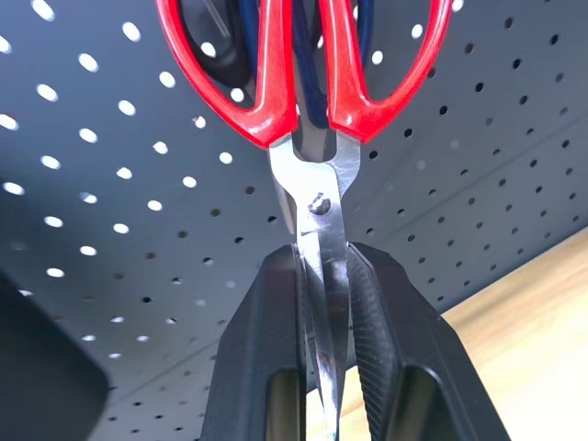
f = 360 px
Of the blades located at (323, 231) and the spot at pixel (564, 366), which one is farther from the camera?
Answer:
The spot at pixel (564, 366) is the more distant one.
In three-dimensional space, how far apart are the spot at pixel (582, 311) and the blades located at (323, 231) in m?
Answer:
I get 0.267 m.
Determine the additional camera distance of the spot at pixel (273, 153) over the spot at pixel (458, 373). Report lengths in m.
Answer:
The spot at pixel (273, 153) is farther by 0.034 m.
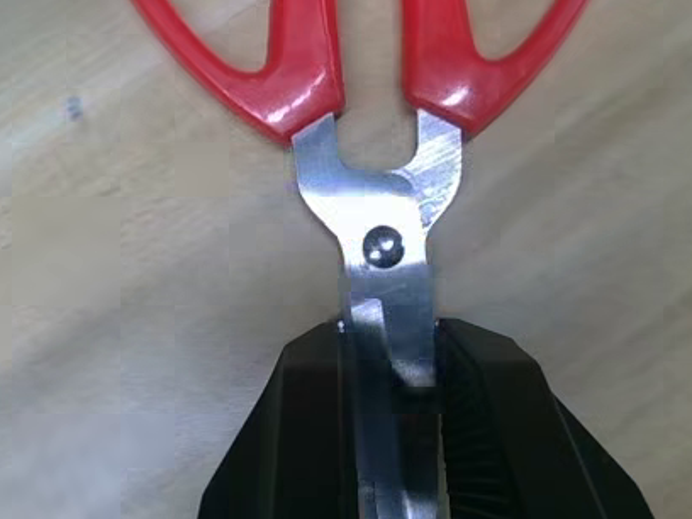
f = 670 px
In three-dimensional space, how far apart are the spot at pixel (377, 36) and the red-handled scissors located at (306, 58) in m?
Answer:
I get 0.013 m.
